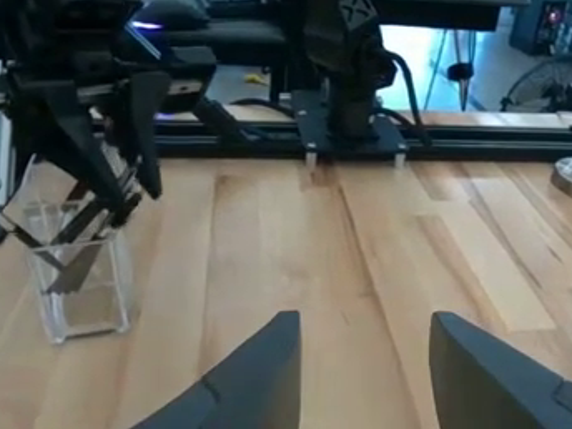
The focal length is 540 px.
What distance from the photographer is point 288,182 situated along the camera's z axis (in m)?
0.598

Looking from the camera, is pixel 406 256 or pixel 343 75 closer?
pixel 406 256

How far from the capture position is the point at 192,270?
0.456m

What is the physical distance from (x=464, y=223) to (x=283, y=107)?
1.078 ft

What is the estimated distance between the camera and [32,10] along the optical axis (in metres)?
0.322

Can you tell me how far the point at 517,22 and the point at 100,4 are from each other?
474.5 centimetres

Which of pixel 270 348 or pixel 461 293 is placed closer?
pixel 270 348

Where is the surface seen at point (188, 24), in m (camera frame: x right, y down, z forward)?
(-0.158, -0.311, 0.914)

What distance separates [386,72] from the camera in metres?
0.616

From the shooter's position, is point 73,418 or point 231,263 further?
point 231,263

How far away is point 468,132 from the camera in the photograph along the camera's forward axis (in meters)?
0.711

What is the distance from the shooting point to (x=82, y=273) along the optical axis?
1.234 feet

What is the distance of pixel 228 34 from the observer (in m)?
0.924

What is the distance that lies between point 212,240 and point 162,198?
0.312 feet

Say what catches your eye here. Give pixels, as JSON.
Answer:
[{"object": "clear organizer", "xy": [85, 286]}]

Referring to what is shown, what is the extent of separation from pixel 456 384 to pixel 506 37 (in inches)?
195.52

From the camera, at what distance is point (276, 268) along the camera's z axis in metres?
0.462

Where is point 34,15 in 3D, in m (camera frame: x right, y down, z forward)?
(-0.143, -0.113, 0.322)
